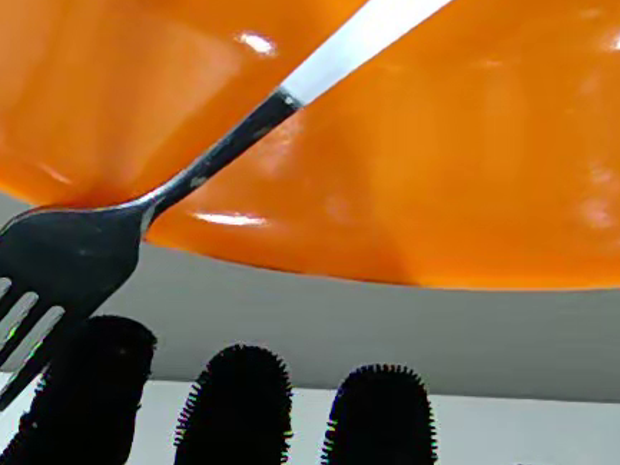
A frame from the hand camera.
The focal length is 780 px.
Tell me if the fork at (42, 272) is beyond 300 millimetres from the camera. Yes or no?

No

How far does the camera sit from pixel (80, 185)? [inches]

4.7 inches

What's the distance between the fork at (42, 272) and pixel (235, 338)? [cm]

21.9 centimetres

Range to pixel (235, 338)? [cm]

34.3 centimetres

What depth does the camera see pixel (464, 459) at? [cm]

36.4 centimetres

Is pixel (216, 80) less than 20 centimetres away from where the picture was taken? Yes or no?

Yes

